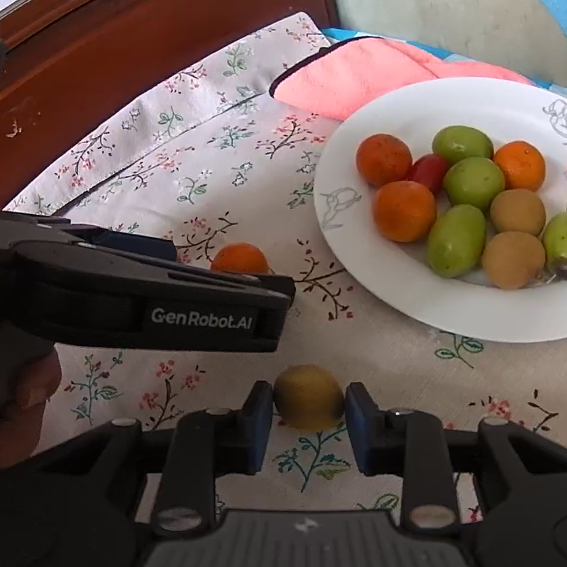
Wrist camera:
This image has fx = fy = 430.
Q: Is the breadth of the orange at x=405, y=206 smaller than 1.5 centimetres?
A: nope
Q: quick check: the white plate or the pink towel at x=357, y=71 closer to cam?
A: the white plate
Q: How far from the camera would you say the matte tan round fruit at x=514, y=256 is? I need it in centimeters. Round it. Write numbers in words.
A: seventeen centimetres
